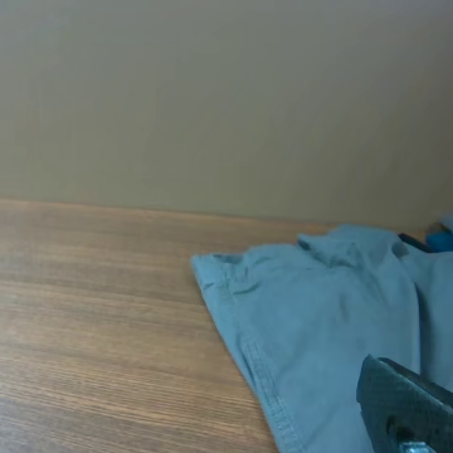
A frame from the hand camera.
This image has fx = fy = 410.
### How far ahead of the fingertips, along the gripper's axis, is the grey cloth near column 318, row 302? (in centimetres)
The remaining forward travel before the fingers are even with the grey cloth near column 318, row 302 is 26.2 cm.

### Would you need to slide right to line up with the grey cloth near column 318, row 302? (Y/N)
Y.

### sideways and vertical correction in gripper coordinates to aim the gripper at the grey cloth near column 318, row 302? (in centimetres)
In the gripper frame, pointing the fingers straight at the grey cloth near column 318, row 302 calls for a shift of 14.3 cm to the right and 16.4 cm down.

